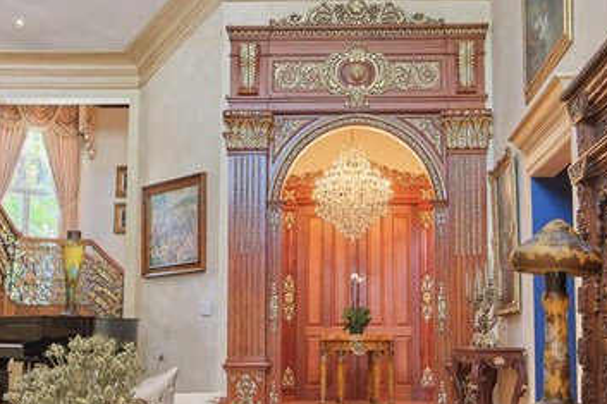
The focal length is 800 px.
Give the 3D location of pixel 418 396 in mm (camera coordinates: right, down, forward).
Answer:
(1644, 2771, 11202)

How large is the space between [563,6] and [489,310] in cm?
317

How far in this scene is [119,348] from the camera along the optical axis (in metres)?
8.56

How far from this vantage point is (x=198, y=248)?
8998 millimetres

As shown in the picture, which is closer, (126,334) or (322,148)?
(126,334)

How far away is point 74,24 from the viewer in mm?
10199

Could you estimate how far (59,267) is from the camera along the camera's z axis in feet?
34.1

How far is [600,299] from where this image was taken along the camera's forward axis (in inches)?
173

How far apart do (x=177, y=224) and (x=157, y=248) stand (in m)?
0.51

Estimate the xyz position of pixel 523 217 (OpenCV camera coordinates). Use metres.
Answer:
(1.92, 0.14, 6.89)

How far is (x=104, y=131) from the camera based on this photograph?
1391cm

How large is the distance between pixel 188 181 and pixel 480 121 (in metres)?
3.38

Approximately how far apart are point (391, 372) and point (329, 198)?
2469 millimetres

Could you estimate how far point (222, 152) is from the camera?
894 centimetres

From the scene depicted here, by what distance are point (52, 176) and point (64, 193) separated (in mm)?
353

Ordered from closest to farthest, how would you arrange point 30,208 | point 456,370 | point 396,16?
point 456,370 → point 396,16 → point 30,208

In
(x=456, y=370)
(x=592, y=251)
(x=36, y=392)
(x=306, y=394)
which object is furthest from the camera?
(x=306, y=394)

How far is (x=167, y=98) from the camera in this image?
393 inches

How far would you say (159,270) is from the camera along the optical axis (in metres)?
9.58

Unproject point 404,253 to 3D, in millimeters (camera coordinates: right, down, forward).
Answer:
(1487, 756, 11598)

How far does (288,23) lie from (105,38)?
8.97 ft

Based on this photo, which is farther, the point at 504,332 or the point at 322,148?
the point at 322,148

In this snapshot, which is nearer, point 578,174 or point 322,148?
point 578,174
